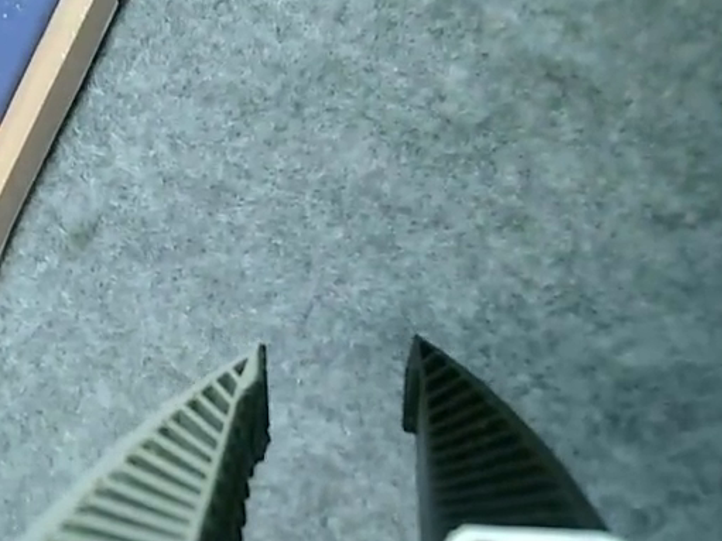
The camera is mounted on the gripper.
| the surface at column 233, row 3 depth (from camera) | 6.6 in |
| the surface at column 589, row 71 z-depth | 5.9 in |
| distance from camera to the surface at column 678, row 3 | 5.8 in |
